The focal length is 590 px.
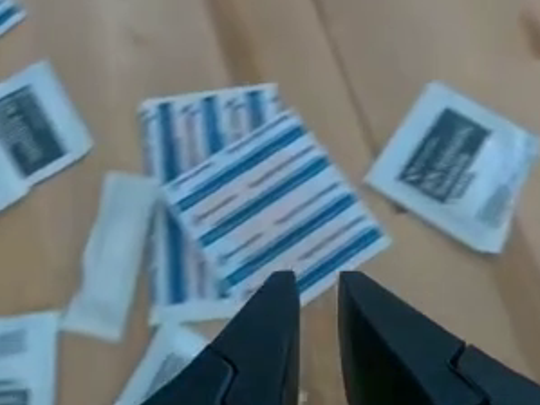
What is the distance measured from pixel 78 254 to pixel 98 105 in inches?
2.40

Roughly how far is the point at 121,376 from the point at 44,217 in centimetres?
6.8

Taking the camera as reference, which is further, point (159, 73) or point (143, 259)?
point (159, 73)

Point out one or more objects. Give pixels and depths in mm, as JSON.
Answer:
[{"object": "striped strips", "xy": [262, 207], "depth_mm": 221}]

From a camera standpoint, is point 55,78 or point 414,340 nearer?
point 414,340

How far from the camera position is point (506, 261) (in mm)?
212

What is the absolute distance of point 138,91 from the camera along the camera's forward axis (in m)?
0.24

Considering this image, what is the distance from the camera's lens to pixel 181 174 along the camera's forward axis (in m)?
0.23

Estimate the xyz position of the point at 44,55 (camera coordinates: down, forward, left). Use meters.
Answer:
(-0.062, 0.247, 0.094)

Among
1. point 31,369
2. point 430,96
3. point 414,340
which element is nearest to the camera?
point 414,340

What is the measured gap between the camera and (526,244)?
0.699ft

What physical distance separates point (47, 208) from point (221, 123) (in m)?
0.07

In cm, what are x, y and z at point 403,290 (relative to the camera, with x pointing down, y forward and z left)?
(3.1, 21.0, -4.8)

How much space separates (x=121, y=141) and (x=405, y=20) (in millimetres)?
126

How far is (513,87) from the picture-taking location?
0.23m

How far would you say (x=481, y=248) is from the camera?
8.35 inches

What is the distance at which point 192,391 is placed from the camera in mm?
63

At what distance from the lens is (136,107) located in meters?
0.24
